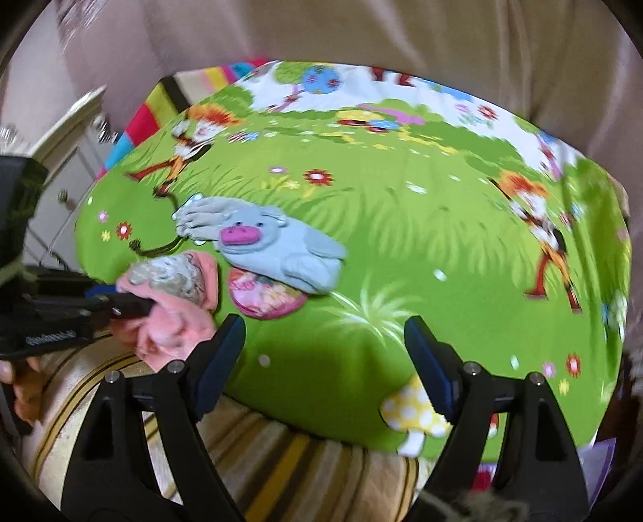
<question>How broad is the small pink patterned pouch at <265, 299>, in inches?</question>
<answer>1.4 in</answer>
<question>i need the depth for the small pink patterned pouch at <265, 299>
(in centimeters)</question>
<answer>19.1 cm, roughly.</answer>
